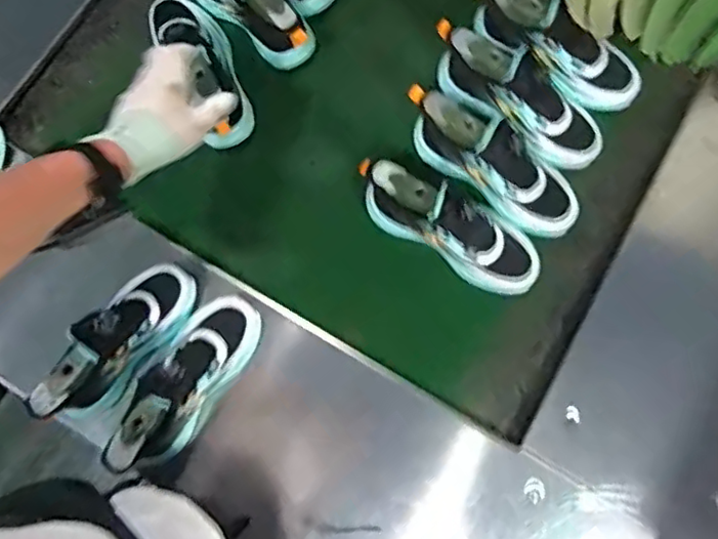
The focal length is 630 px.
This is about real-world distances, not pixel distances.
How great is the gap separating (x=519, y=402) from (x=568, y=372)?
68 millimetres

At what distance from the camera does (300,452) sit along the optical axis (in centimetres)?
119.8

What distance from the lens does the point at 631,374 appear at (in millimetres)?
758

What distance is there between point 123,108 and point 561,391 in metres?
0.575

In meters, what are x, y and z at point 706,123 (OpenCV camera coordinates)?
(0.444, -0.188, 0.773)

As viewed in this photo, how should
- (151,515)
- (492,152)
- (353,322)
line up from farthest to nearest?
(353,322) > (492,152) > (151,515)

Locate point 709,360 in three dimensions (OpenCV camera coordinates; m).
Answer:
(0.414, 0.104, 0.742)

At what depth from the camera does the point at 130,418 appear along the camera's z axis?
0.664 metres

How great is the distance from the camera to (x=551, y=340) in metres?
0.779

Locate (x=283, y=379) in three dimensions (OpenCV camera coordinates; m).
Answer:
(-0.160, 0.229, 1.383)

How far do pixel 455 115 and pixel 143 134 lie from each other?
1.165ft

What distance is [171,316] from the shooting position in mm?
736

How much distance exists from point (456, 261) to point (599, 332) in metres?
0.194

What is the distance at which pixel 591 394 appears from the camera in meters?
0.756

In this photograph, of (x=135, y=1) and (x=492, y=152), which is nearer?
(x=492, y=152)

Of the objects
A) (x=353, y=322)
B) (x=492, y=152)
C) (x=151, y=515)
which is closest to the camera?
(x=151, y=515)

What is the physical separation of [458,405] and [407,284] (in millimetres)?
163

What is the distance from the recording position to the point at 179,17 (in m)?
0.821

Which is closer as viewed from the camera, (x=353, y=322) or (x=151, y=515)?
(x=151, y=515)

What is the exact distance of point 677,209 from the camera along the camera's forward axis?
76.8cm

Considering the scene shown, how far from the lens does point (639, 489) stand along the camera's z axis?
0.740 m

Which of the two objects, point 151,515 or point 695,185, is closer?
point 151,515

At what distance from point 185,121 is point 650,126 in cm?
58.2
